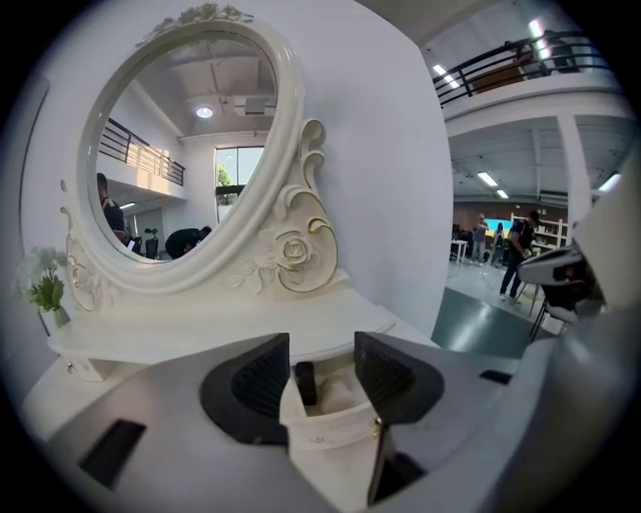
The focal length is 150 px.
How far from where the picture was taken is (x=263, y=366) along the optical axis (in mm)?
61

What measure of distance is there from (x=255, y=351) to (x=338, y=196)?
32.7cm

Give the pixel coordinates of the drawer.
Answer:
[327,436]

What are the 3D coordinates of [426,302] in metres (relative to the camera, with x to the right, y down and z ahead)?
(0.422, 0.182, 0.526)

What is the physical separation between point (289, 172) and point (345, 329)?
0.254 meters

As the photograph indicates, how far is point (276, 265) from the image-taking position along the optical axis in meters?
0.251

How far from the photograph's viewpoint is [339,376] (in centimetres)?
19.4

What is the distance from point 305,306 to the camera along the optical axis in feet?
0.871

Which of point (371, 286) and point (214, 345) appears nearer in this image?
point (214, 345)

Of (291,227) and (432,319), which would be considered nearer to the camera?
(291,227)

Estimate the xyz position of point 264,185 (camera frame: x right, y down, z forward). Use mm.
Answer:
(-86, -108, 208)

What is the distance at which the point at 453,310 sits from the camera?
149.6 cm

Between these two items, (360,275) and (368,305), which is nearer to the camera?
(368,305)

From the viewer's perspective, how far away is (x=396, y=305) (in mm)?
455

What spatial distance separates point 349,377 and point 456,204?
17.817 feet

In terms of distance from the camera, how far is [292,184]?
0.232 metres

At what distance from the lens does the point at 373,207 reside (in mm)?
363

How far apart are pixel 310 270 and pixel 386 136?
1.362ft
